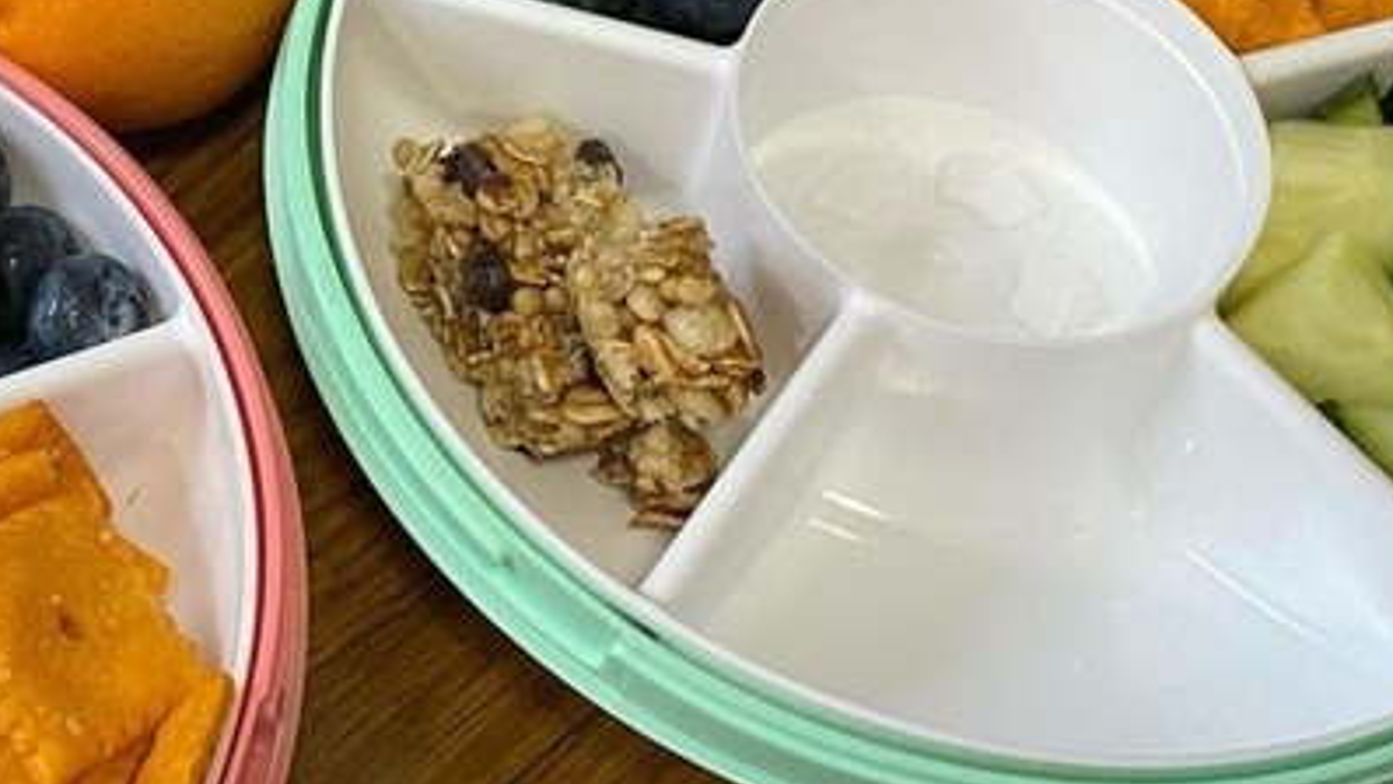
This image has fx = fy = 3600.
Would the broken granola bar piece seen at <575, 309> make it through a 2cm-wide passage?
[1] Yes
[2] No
[2]
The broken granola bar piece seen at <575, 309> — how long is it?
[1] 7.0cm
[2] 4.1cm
[1]
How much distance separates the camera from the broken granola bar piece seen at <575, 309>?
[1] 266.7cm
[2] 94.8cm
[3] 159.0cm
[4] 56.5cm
[4]
